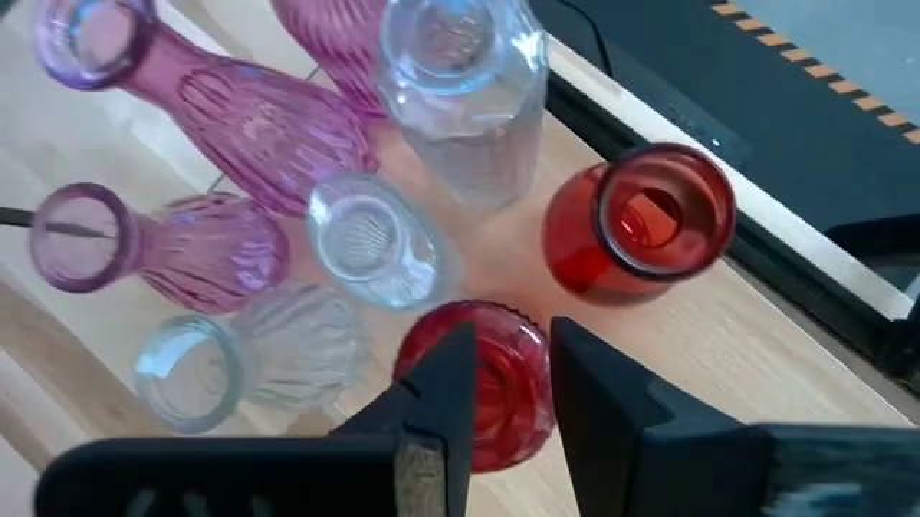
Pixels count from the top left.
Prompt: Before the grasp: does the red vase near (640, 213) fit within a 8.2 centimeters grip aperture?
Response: yes

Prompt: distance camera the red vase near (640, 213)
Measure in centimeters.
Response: 15.2 centimeters

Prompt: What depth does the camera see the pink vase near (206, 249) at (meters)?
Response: 0.199 meters

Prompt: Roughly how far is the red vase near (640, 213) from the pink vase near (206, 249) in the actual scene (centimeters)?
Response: 17.5 centimeters

